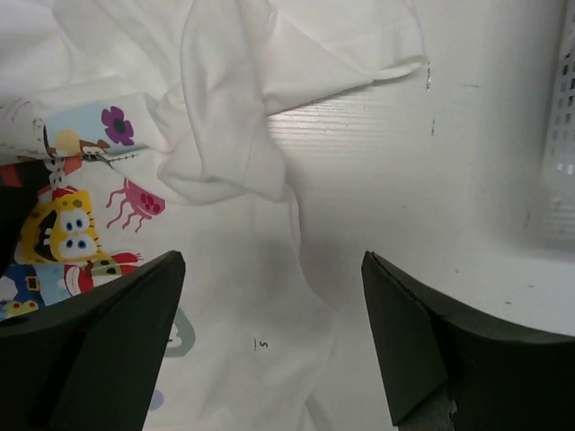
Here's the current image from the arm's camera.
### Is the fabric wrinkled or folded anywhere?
Yes, it is bunched up and folded over itself.

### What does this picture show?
Two dark gripper fingers are held over a crumpled white cloth with colourful cartoon prints, lying on a pale surface.

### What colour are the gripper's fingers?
Black

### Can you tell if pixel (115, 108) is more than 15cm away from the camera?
Yes.

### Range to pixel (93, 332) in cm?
8.0cm.

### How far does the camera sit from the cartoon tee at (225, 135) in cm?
25.0cm.

